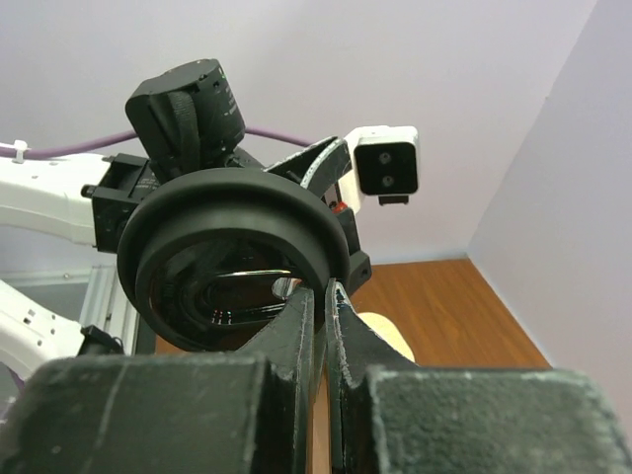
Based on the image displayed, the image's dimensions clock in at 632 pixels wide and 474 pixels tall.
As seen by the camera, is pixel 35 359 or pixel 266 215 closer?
pixel 266 215

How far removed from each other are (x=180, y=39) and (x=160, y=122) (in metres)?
0.35

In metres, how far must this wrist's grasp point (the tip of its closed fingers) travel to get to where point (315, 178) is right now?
0.08

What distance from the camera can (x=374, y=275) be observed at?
85.5 centimetres

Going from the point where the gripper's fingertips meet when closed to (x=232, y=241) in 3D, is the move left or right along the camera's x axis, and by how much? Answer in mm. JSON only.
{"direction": "left", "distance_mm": 31}

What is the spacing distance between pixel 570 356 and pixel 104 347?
757 mm

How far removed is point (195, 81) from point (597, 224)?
68.0cm

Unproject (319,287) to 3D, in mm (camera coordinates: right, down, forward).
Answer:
(-2, 16, 136)

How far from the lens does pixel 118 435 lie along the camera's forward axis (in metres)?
0.03

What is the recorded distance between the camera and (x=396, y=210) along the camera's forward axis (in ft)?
2.72

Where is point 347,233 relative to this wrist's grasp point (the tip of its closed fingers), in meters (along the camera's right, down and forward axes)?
(0.018, -0.025, 0.125)

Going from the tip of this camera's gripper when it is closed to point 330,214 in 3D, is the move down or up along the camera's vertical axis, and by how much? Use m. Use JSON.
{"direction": "up", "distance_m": 0.028}

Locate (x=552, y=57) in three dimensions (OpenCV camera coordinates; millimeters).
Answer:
(410, -332, 688)

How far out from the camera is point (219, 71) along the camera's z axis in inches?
10.03

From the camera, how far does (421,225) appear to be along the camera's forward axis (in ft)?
2.89

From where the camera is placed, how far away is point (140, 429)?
30 mm

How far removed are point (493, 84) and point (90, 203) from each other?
2.232 feet

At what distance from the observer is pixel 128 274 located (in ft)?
0.48

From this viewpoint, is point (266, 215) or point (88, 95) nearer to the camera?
point (266, 215)

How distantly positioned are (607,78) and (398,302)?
0.53 meters

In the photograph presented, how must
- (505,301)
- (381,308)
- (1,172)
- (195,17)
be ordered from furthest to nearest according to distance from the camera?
(505,301) → (381,308) → (195,17) → (1,172)

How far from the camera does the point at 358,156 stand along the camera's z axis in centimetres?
27.3

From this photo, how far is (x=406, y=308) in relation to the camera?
793 mm

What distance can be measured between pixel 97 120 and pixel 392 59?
0.46 metres

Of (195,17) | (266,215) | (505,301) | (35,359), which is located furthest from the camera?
(505,301)

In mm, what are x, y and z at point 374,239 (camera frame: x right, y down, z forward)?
(113, -8, 868)

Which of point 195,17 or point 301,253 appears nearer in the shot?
point 301,253
